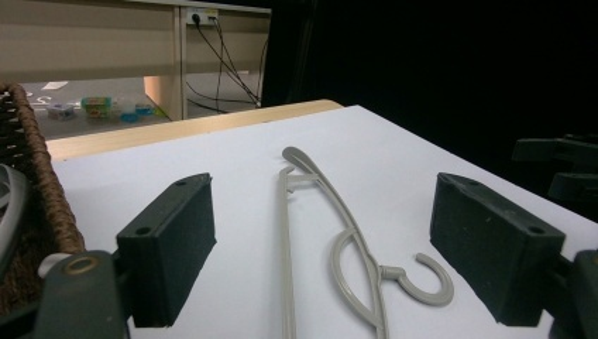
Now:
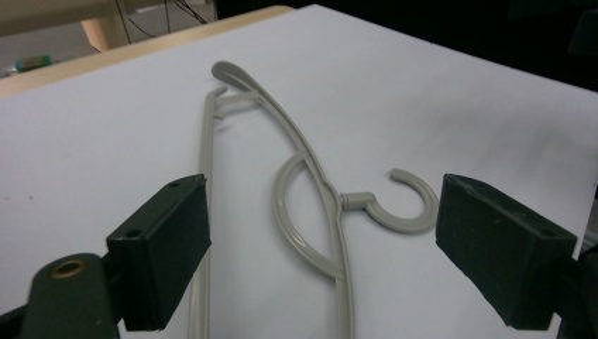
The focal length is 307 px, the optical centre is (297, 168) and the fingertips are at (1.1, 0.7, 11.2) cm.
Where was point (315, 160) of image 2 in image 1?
[361, 236]
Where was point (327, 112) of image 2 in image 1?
[369, 199]
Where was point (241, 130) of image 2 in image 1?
[304, 203]
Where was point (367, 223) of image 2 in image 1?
[398, 292]
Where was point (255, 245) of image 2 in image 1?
[318, 292]
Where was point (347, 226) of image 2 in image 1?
[384, 291]
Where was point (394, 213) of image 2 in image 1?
[419, 287]
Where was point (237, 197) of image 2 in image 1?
[303, 254]
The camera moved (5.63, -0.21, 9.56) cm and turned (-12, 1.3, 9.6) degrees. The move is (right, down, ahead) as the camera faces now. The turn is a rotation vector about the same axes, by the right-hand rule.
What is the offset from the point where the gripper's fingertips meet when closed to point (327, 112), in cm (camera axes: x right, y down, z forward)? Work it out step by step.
Same point in image 1: (369, 199)
Lens distortion: small
Corrected for the turn = (369, 199) rotated by (12, -1.3, -9.6) degrees = (361, 123)
Shift in x = 361 - 327 = 34 px
Pixels from centre = 361 - 297 = 64 px
Depth = (focal length * move right - pixels from centre * move ahead) / shift = (307 * 5.63 - 64 * 9.56) / 34 = (1728.41 - 611.84) / 34 = 1116.57 / 34 = 32.8 cm
Right of the camera = (x - centre x) * depth / focal length = (327 - 297) * 32.8 / 307 = 3.2 cm
Down from the camera = (y - centre y) * depth / focal length = (112 - 168) * 32.8 / 307 = -6.0 cm
From the fingertips = (right, down, depth) - fingertips = (3.2, -6.0, 32.8) - (1.1, 0.7, 11.2) = (2.1, -6.7, 21.6) cm
Between the fingers? no
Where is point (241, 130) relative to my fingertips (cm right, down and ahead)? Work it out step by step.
Same point in image 1: (304, 203)
Lens distortion: small
Corrected for the turn = (304, 203) rotated by (12, -1.3, -9.6) degrees = (297, 138)
Shift in x = 297 - 241 = 56 px
Pixels from centre = 297 - 297 = 0 px
Depth = (focal length * move right - pixels from centre * move ahead) / shift = (307 * 5.63 - 0 * 9.56) / 56 = (1728.41 - 0) / 56 = 1728.41 / 56 = 30.9 cm
Right of the camera = (x - centre x) * depth / focal length = (241 - 297) * 30.9 / 307 = -5.6 cm
Down from the camera = (y - centre y) * depth / focal length = (130 - 168) * 30.9 / 307 = -3.8 cm
From the fingertips = (right, down, depth) - fingertips = (-5.6, -3.8, 30.9) - (1.1, 0.7, 11.2) = (-6.7, -4.5, 19.7) cm
Between the fingers? no
